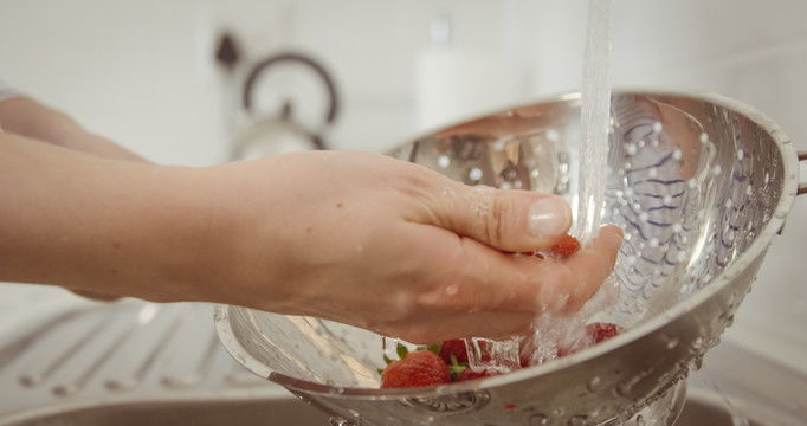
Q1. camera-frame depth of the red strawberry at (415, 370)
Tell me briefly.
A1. 37.2 centimeters.

